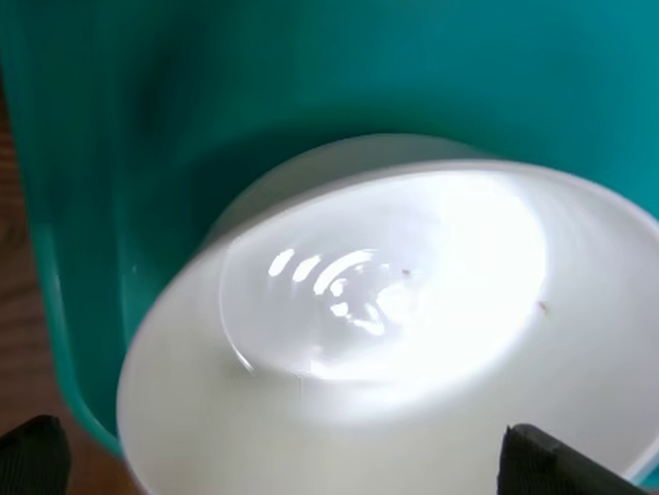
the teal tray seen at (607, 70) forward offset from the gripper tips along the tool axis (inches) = 2.2
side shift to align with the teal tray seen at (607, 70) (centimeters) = right: 7.4
